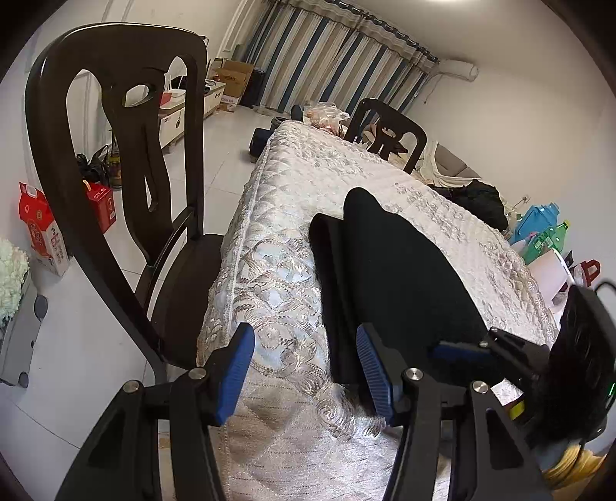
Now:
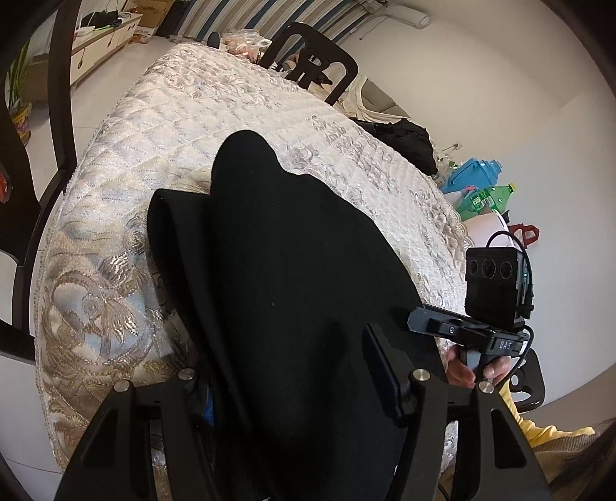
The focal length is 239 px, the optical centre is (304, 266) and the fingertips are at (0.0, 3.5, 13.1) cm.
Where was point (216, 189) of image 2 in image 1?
[346, 216]
